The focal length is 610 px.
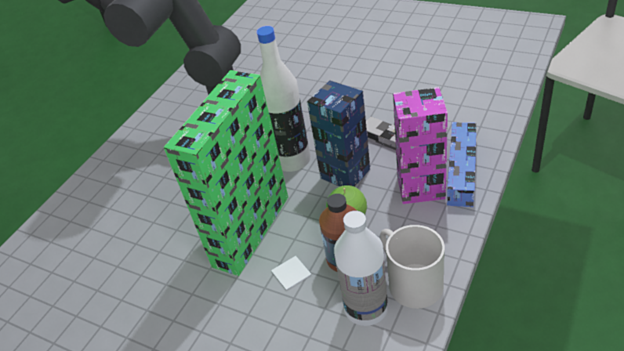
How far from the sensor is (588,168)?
2.30 meters

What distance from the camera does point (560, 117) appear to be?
8.264ft

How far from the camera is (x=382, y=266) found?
88.8 cm

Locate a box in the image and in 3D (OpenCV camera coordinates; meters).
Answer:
[462,164], at (0.272, -0.019, 1.119)

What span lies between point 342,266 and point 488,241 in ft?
4.50

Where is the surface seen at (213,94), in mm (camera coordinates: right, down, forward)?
(-155, -127, 960)

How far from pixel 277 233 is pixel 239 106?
27.9 cm

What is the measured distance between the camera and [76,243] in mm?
1168

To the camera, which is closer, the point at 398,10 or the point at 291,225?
the point at 291,225

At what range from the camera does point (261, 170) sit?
1054 mm

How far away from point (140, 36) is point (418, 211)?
0.58 meters

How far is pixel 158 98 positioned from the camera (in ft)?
4.86

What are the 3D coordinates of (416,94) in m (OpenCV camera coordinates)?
(0.175, -0.136, 1.029)

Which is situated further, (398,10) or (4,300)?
(398,10)

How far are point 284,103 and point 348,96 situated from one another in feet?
0.41

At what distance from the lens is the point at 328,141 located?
3.641 ft

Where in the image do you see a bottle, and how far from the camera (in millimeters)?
(283,104), 1117 millimeters

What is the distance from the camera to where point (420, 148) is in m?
1.03
